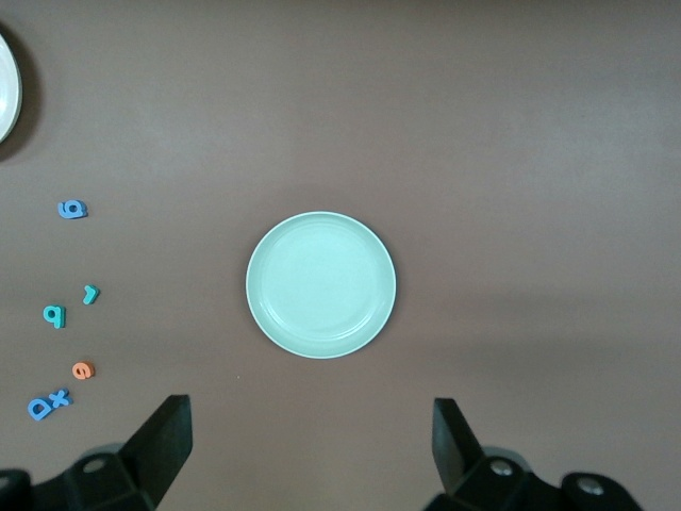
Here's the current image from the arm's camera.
- How wide does the green plate at [320, 284] measure? I need it in cm. A rough figure will do. Format: JSON
- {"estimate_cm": 20}
